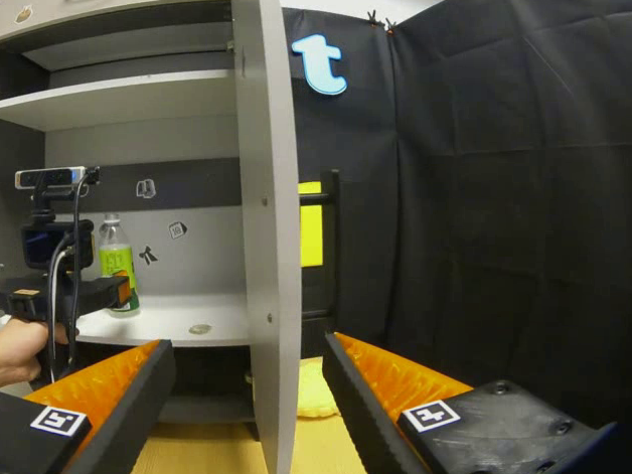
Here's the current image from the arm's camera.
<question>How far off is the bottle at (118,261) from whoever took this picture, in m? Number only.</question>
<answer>0.501</answer>
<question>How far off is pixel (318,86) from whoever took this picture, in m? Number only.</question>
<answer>1.054</answer>
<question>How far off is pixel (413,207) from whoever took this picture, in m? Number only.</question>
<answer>1.184</answer>
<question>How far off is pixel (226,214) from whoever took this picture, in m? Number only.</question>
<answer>0.749</answer>
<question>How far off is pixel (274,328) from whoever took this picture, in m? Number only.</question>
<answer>0.233</answer>
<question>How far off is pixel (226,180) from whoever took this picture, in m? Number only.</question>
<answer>0.732</answer>
